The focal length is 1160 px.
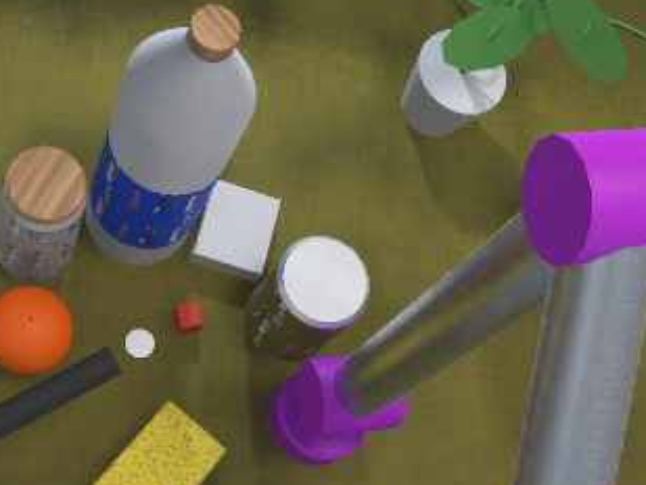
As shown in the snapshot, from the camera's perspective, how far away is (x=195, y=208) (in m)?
0.858

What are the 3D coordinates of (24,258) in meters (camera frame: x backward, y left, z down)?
(-0.862, 0.226, 0.012)

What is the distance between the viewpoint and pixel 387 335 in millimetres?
729

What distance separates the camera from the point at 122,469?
2.807ft

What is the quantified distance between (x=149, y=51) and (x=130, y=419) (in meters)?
0.315

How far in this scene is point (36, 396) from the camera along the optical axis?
0.773m

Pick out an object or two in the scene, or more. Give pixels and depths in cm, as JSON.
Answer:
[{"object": "bottle", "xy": [170, 136], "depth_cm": 73.2}, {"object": "sponge", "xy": [155, 473], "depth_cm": 86.2}]

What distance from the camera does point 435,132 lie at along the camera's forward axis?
3.481 feet

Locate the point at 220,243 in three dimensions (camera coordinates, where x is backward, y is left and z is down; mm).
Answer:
(-952, 85, 1)

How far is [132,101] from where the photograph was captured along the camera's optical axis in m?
0.734

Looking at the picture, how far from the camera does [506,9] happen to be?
783 millimetres

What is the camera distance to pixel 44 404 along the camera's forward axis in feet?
2.541
